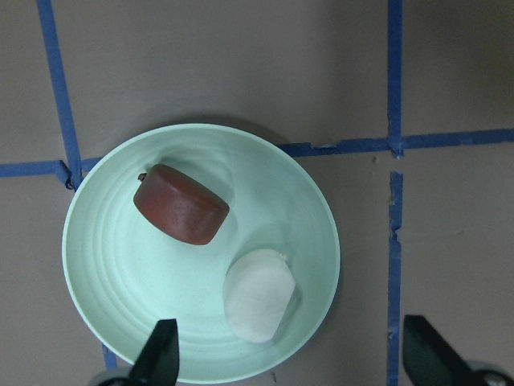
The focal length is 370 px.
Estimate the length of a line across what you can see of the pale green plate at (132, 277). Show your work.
Physical size: about 19.5 cm
Edge pixels: (70, 205), (332, 299)
Size in pixels = sqrt((332 - 70)^2 + (299 - 205)^2) = 278 px
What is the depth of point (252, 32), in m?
0.255
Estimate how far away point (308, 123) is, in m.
0.269
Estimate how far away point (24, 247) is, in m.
0.291
